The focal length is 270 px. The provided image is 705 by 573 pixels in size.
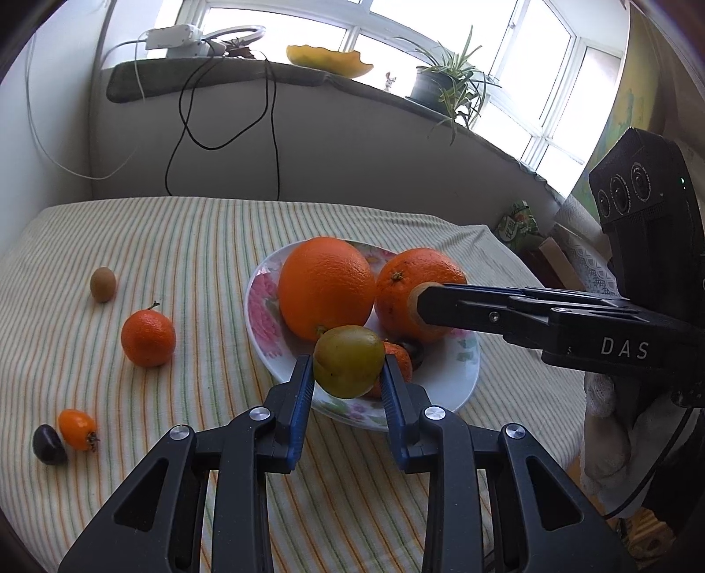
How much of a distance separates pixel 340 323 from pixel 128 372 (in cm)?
14.1

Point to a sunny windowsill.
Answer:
(221,78)

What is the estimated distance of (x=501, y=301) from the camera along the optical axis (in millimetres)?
105

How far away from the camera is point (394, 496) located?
0.12 meters

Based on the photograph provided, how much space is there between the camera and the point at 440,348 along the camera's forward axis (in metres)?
0.20

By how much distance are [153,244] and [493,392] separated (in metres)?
0.34

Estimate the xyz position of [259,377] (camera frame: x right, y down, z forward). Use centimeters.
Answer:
(-5.4, 5.3, 15.5)

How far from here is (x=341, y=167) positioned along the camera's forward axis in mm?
524

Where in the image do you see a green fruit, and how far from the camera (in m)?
(349, 362), 0.102 m

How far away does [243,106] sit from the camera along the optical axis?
36.2 centimetres

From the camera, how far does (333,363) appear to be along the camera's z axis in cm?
10.3

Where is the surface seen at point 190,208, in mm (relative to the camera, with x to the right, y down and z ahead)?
(-178, -95, 260)

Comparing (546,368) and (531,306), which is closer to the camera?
(531,306)

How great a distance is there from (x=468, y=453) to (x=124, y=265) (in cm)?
26.5

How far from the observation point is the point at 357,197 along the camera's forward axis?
590 mm

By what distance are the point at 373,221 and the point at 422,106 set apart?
1.141 ft

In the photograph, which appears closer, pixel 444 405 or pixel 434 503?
pixel 434 503

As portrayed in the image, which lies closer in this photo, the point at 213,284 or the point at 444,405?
the point at 444,405

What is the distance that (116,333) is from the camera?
5.36 inches
